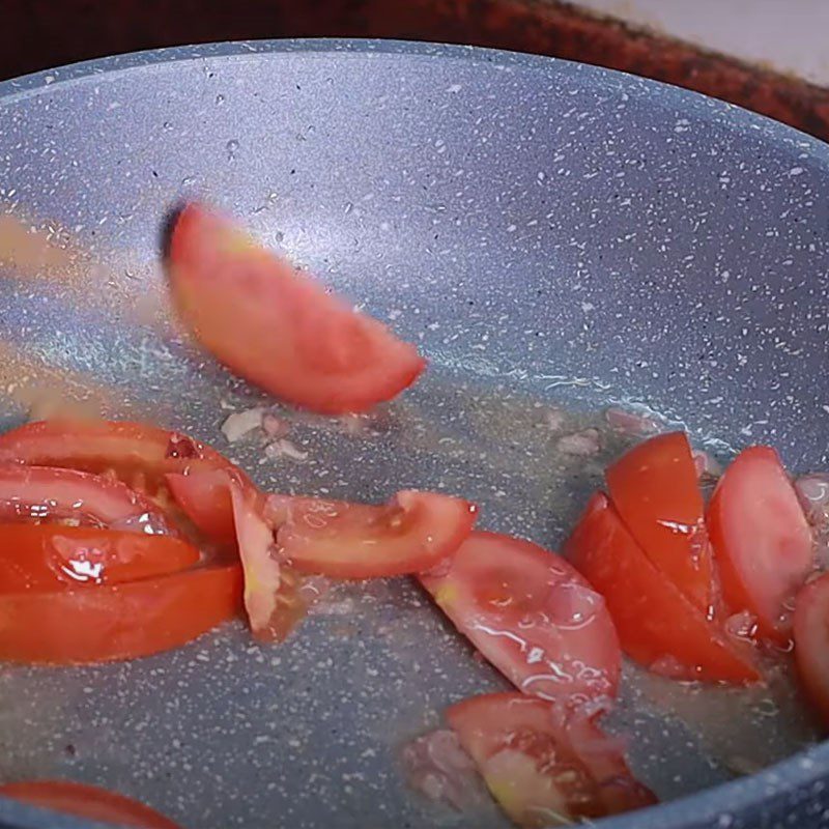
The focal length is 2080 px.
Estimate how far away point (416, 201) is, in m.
0.443
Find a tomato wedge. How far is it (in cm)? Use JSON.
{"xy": [280, 322], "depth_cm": 42.5}
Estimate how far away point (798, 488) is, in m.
0.398
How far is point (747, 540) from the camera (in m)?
0.379
